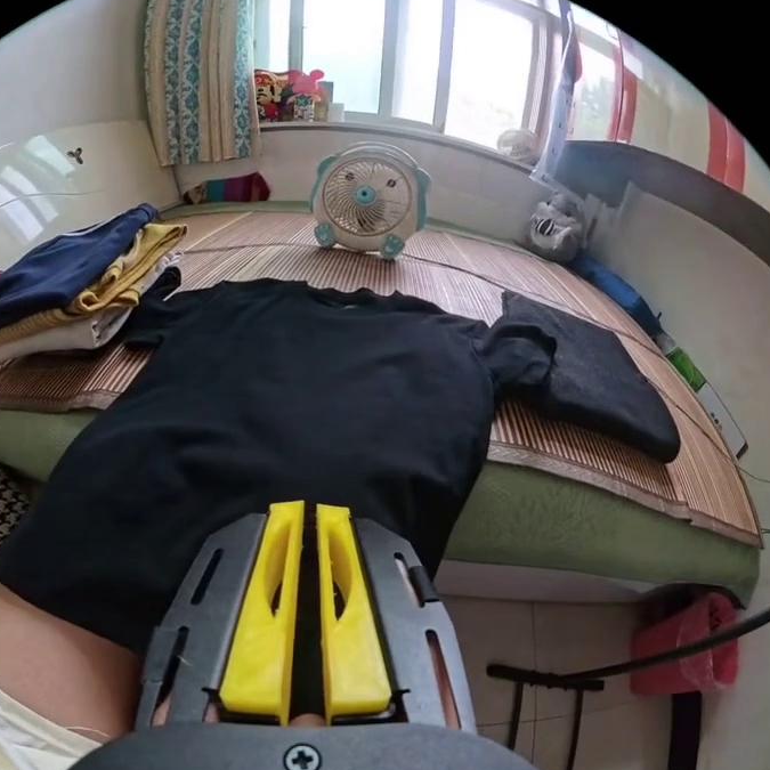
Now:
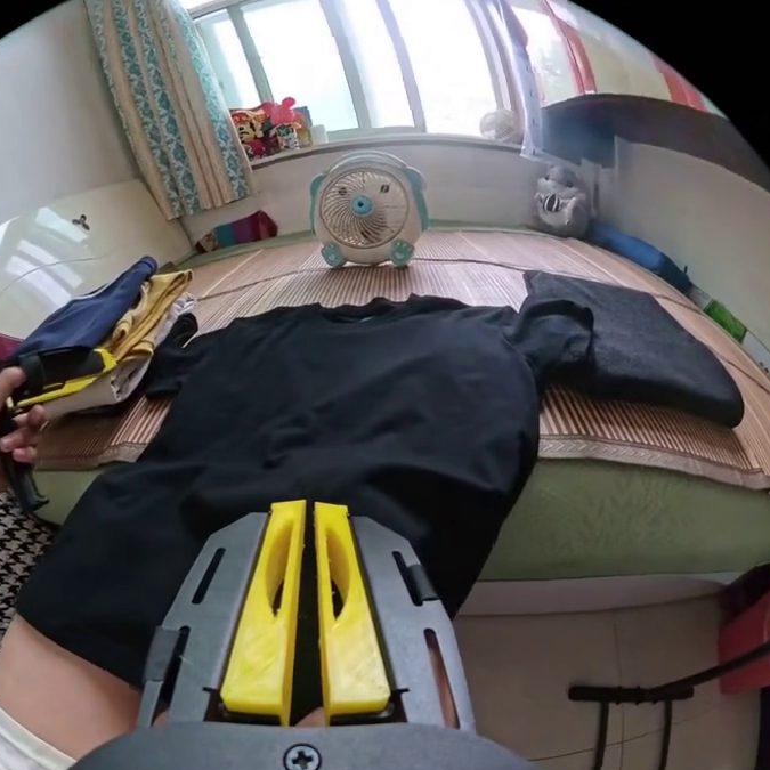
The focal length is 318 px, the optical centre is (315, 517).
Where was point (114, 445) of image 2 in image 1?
[87, 391]
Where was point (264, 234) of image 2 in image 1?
[254, 196]
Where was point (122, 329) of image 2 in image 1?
[112, 274]
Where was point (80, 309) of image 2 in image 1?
[68, 246]
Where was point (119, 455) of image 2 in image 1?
[92, 402]
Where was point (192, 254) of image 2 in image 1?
[177, 204]
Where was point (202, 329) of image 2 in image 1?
[185, 284]
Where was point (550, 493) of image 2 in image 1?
[491, 490]
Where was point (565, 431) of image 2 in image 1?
[511, 440]
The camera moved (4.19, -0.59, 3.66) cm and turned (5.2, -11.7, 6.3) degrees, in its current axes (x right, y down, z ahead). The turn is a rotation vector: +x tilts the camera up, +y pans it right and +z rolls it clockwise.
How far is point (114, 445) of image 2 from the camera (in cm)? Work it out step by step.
Match in image 1: (87, 391)
Lens distortion: too large to triangulate
Depth ≈ 46.9 cm
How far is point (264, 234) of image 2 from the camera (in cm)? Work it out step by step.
Match in image 1: (254, 196)
Lens distortion: too large to triangulate
Depth ≈ 145.5 cm
